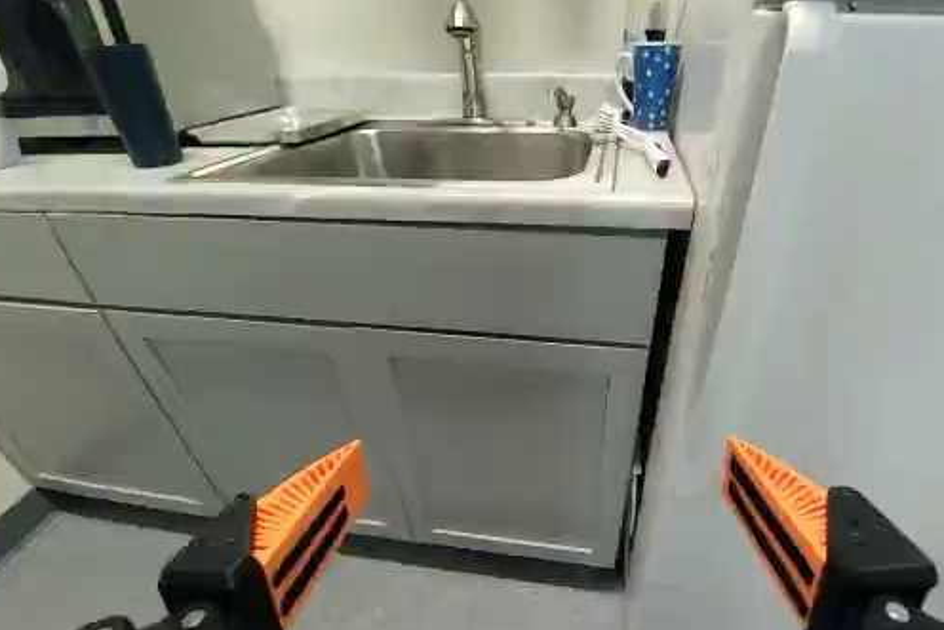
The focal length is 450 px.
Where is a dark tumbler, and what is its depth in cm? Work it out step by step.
Location: (136, 107)
Edges: (109, 115), (163, 96)
Apparent span = √((163 − 109)² + (115 − 96)²) = 57 px
Real span ≈ 7.8 cm
Depth = focal length × real span / apparent span = 450 × 7.8 / 57 = 61.6 cm
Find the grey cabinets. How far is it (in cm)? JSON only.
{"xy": [353, 286], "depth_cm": 63.9}
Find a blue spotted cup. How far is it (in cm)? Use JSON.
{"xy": [653, 90], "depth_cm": 82.5}
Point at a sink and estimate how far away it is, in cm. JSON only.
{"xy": [421, 155], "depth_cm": 96.0}
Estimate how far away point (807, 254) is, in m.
0.380
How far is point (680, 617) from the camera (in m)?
0.727
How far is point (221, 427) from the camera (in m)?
0.885
